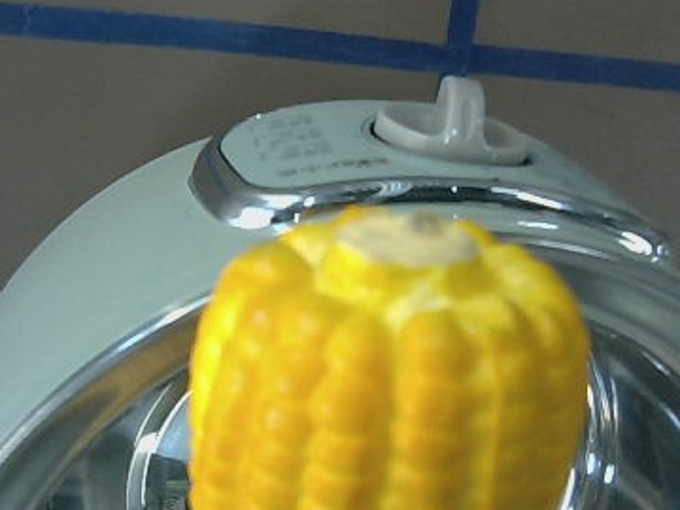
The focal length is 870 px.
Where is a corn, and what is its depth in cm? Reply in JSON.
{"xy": [388, 414], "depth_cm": 9.7}
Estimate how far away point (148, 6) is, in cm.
27.8
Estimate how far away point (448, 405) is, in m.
0.096
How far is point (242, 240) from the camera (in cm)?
18.6
